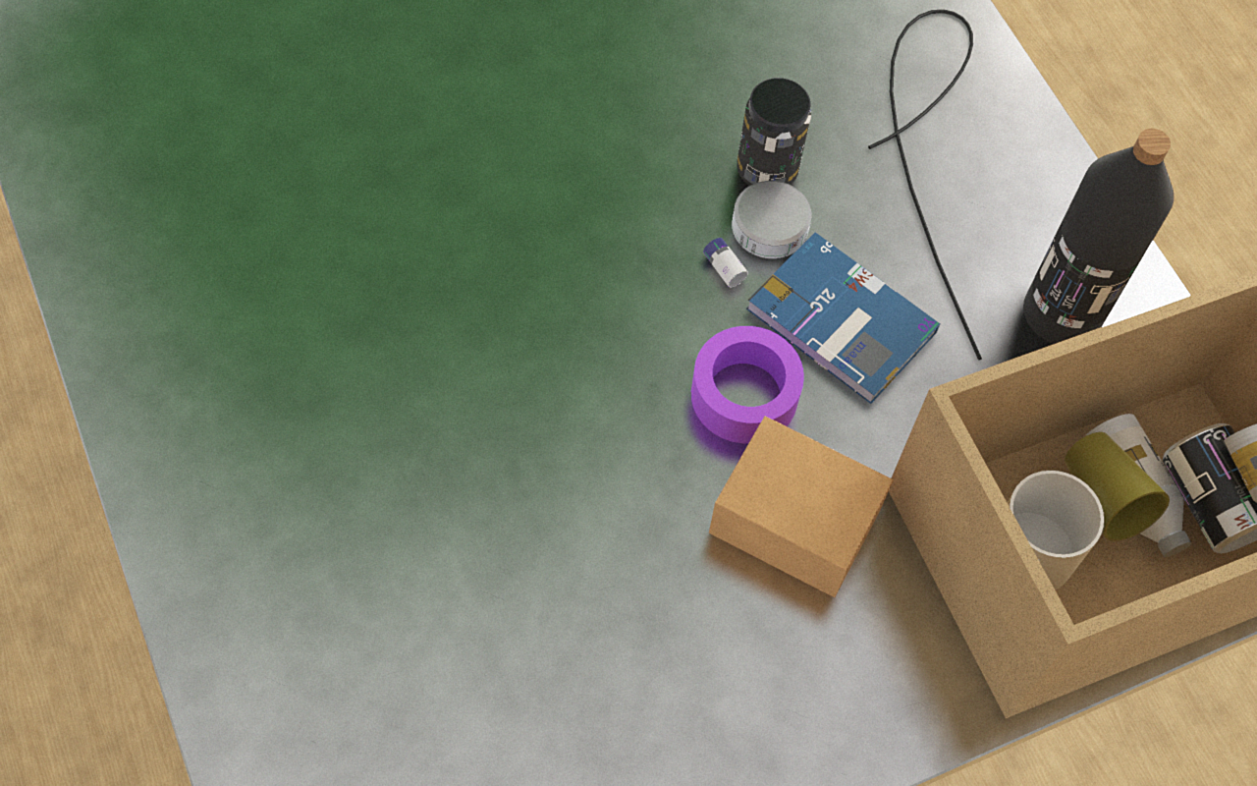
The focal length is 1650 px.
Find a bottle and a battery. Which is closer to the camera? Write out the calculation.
Bottle: at (1101, 240), depth ≈ 160.7 cm
Battery: at (725, 262), depth ≈ 178.6 cm
Depths: 160.7 < 178.6
Answer: bottle
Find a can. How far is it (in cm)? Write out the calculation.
Location: (1214, 487)
Edges: (1192, 433), (1247, 543)
Size in the image = √((1247 − 1192)² + (543 − 433)²) = 123 px
Physical size ≈ 11.7 cm
Distance = focal length × physical size / size in the image = 1650 × 11.7 / 123 = 157.0 cm
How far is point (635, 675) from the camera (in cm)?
159.6
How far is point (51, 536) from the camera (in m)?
2.620
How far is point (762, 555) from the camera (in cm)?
164.5
